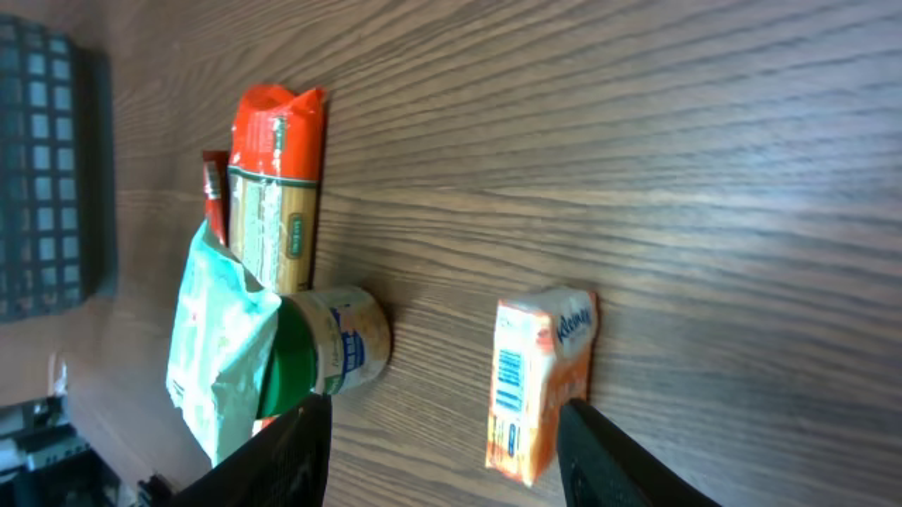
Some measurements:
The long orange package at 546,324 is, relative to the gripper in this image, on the right.
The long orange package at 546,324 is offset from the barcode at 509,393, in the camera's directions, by 0.012 m right, 0.029 m up and 0.010 m back.
